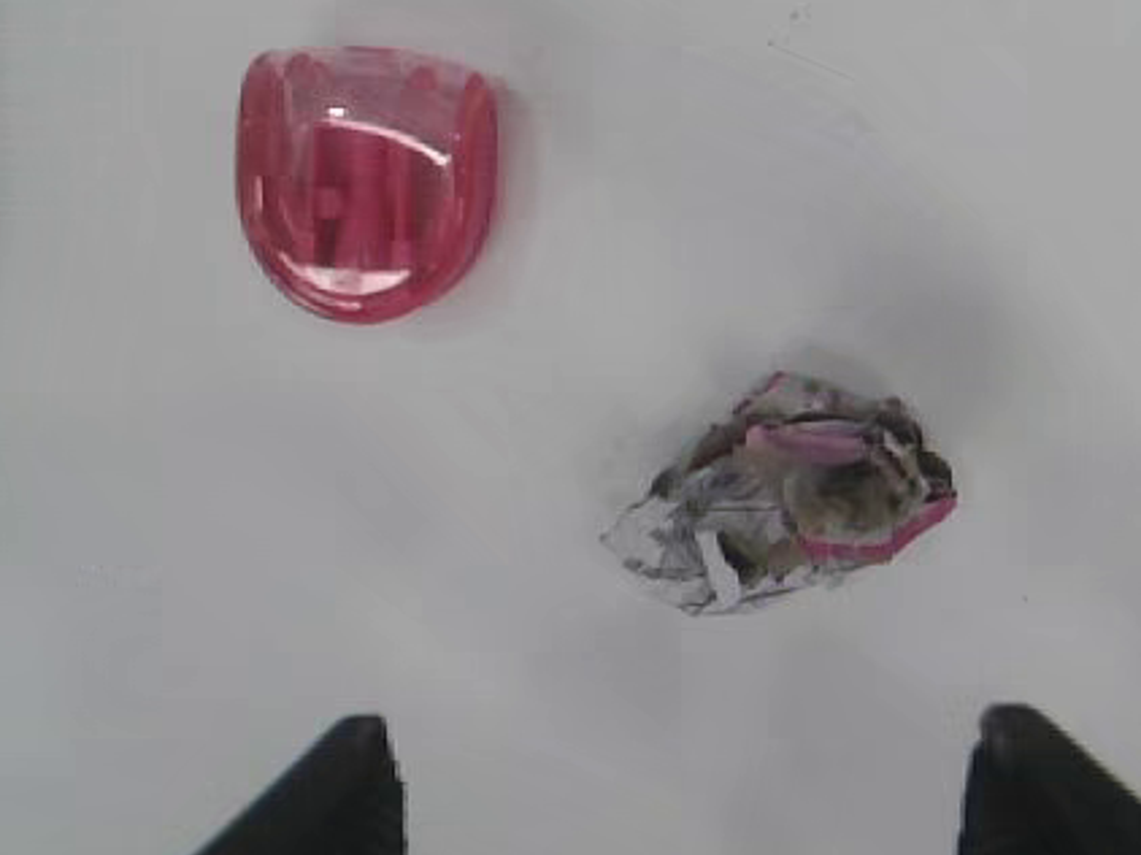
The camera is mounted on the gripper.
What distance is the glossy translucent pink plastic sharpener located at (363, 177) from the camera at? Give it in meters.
0.197 m
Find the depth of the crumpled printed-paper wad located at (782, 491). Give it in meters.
0.198 m
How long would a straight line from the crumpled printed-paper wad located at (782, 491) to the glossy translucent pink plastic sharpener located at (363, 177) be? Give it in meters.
0.078 m
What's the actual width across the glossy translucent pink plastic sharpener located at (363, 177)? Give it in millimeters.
39 mm
